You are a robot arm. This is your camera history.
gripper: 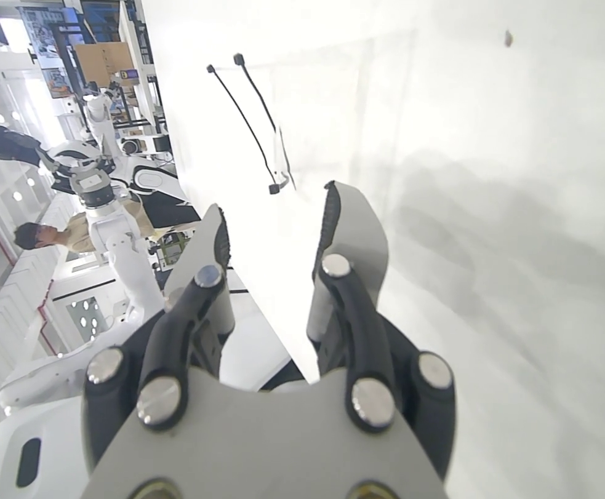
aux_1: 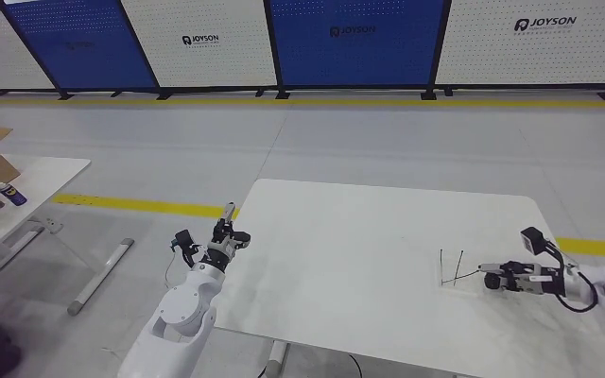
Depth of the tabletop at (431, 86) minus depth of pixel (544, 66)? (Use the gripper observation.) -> 26 millimetres
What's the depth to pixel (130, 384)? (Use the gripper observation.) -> 67 millimetres
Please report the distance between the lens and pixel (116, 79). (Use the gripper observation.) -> 1296 millimetres
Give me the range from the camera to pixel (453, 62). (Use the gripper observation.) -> 92 millimetres
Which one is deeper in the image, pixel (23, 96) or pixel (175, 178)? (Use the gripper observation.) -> Pixel (23, 96)
